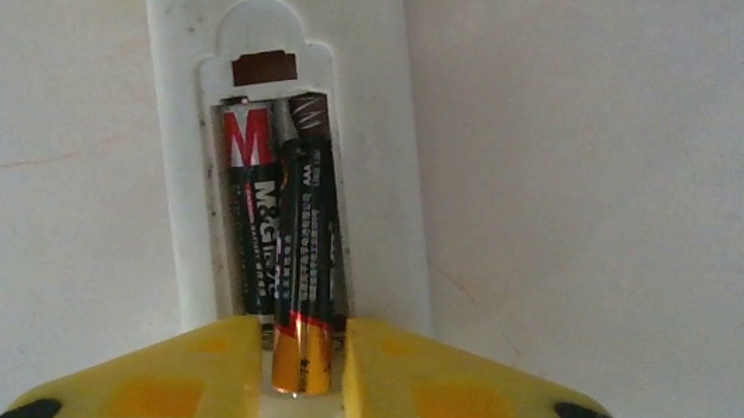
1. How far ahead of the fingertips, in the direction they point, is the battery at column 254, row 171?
~18 mm
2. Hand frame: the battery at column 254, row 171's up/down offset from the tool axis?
Up 23 mm
